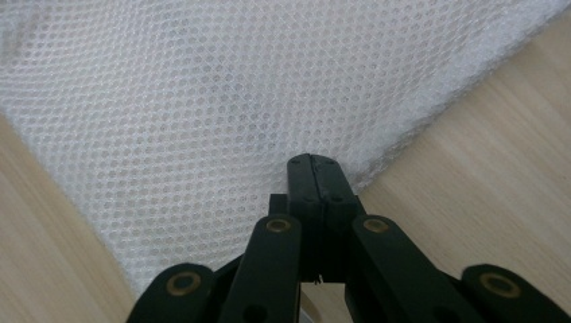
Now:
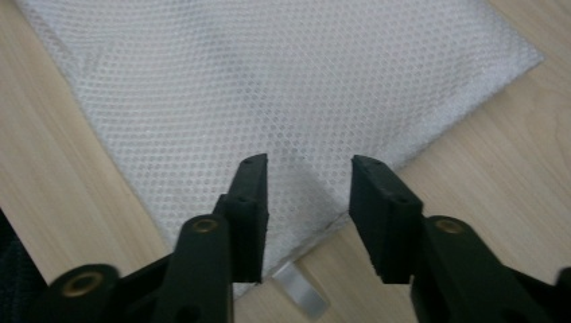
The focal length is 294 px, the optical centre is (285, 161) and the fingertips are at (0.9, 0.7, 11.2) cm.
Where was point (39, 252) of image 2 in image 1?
[7, 321]
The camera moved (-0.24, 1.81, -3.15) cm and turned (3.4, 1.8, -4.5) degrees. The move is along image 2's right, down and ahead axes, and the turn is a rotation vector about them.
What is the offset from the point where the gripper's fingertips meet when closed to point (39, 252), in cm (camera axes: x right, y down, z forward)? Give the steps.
In image 1: (7, 321)
Lens distortion: small
Corrected for the turn = (7, 321) rotated by (-3.4, -1.8, 4.5) degrees = (-34, 326)
Parallax in y = 326 - 252 = 74 px
Pixels from centre = 326 - 161 = 165 px
Depth = (focal length * move down - pixels from centre * move ahead) / parallax = (294 * 1.81 - 165 * (-3.15)) / 74 = (532.14 - (-519.75)) / 74 = 1051.89 / 74 = 14.2 cm
Right of the camera ≈ -12.0 cm
Down from the camera ≈ 4.5 cm
Offset = (right, down, depth) - fingertips = (-12.0, 4.5, 14.2) - (0.9, 0.7, 11.2) = (-12.9, 3.8, 3.0) cm
Would closing now pinch that exact spot? no
